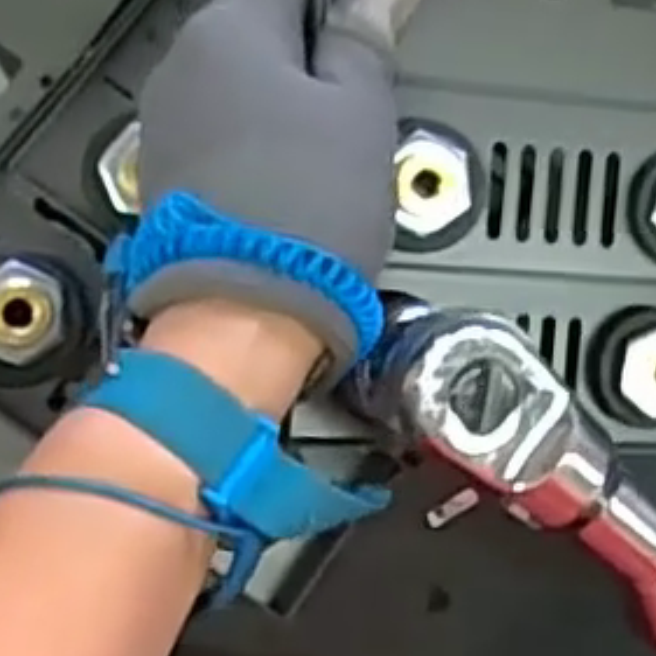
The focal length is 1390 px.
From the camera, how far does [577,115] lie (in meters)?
0.411

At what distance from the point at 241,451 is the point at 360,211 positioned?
2.86 inches

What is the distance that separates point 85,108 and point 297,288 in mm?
118

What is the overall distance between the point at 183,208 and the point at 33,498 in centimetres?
7.8

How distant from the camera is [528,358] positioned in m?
0.341

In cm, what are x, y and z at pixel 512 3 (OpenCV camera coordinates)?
(5.6, -9.8, 41.2)

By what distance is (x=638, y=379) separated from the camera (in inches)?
16.57

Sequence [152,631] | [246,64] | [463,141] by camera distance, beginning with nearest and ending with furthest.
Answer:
[152,631]
[246,64]
[463,141]

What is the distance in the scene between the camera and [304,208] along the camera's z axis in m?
0.358

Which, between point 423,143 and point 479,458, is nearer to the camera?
point 479,458

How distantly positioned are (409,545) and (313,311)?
0.522ft

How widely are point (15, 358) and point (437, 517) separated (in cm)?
15.2

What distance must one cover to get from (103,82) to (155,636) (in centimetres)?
17.4

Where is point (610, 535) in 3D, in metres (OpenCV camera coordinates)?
(0.074, 0.054, 0.360)

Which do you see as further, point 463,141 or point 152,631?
point 463,141

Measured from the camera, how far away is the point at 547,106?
16.13 inches

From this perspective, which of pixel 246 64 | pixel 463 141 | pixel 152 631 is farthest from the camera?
pixel 463 141

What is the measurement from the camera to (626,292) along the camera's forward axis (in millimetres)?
437

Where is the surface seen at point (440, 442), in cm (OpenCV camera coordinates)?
(2.7, 2.8, 33.7)

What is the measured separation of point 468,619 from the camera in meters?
0.477

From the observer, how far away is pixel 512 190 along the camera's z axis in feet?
1.343

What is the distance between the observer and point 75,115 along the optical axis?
41.9 centimetres

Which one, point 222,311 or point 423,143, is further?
point 423,143
